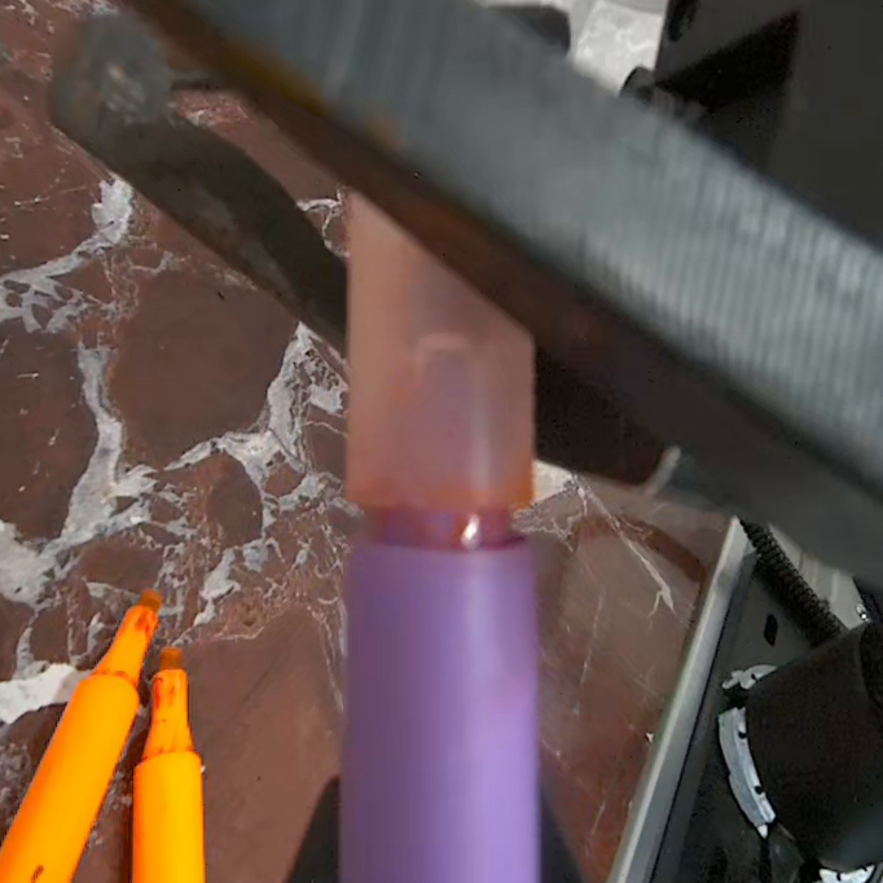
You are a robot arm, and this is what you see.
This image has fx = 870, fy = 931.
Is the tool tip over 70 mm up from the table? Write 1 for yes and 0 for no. 1
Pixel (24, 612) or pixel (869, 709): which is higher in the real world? pixel (869, 709)
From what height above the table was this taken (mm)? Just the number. 222
